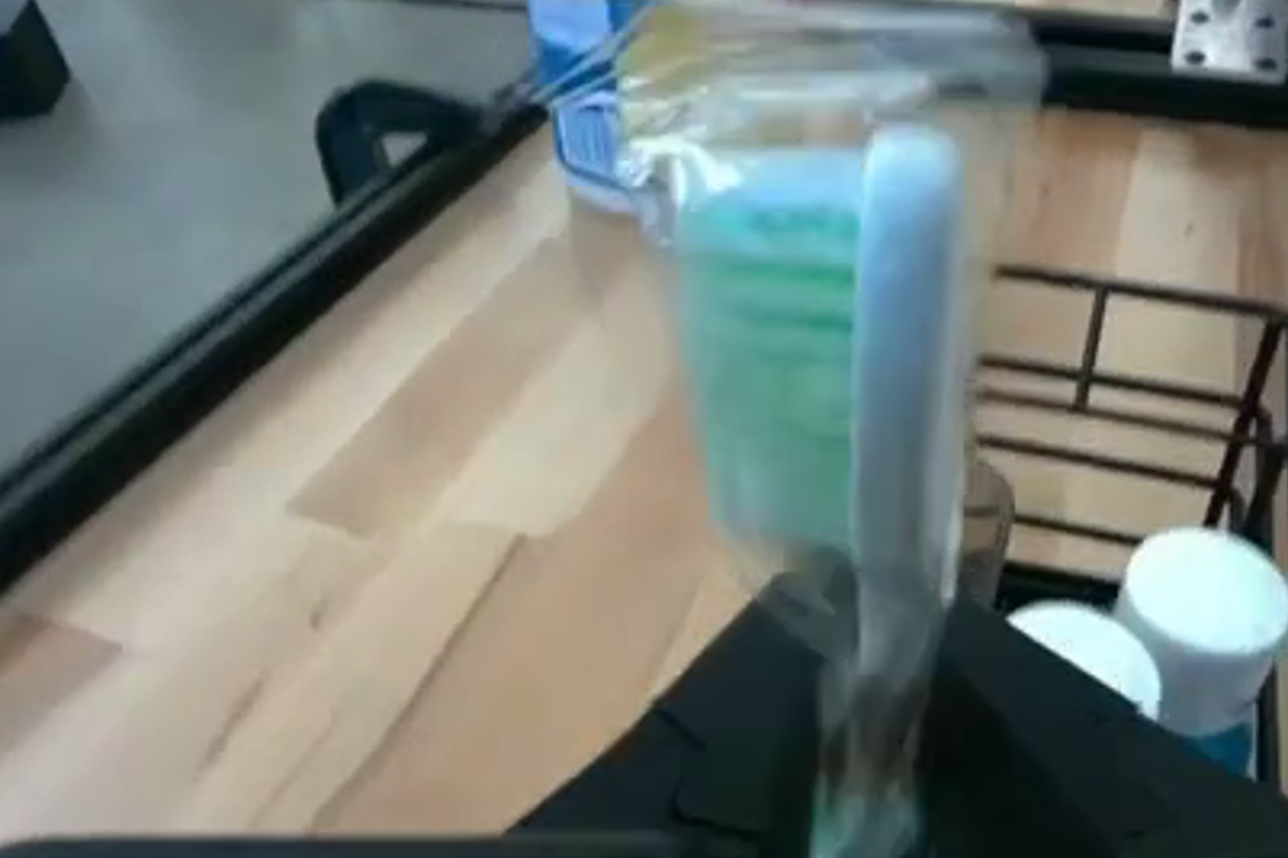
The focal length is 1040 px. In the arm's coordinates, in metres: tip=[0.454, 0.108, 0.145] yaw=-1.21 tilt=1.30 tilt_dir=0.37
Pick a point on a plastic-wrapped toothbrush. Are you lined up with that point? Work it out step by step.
Plastic-wrapped toothbrush: at (839, 335)
Going straight down, the gripper lands at: (863, 622)
Offset right in the picture ≈ -0.004 m
Offset up in the picture ≈ -0.005 m (measured in the arm's xy plane; from this camera angle, the point appears above the landing spot)
Picture right, in the arm's axes = (cos(yaw), sin(yaw)) = (cos(-1.21), sin(-1.21)) = (0.353, -0.936)
Picture up, in the arm's axes = (-sin(yaw), cos(yaw)) = (0.936, 0.353)
Move = offset right × picture right + offset up × picture up = -0.004 × (0.353, -0.936) + (-0.005) × (0.936, 0.353) = (-0.006, 0.002) m
Target = tip + move = (0.454, 0.108) + (-0.006, 0.002) = (0.448, 0.110) m
Length of the move = √((-0.006)² + 0.002²) = 0.006 m
Lined up (within 0.02 m)? 0.006 < 0.02, so yes
